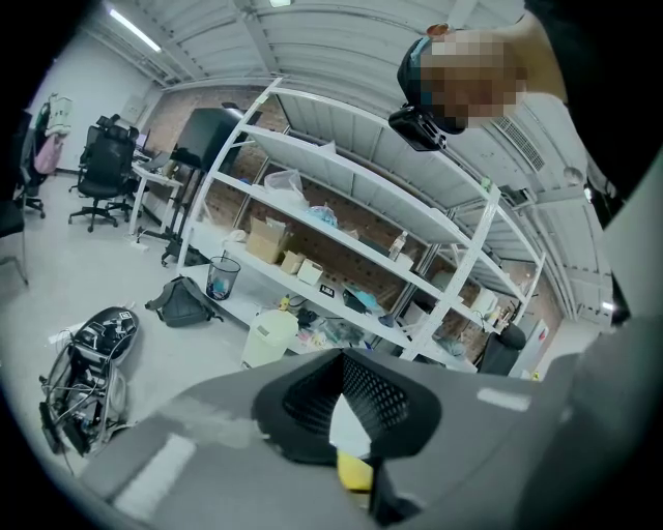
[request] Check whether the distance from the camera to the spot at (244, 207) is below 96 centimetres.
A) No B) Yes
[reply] A)
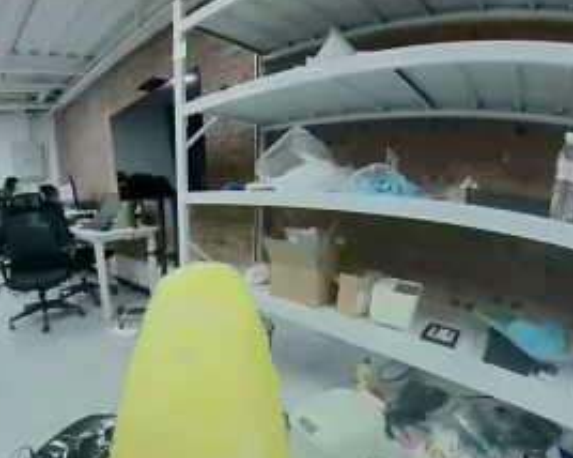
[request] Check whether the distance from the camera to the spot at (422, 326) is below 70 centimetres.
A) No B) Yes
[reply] A)
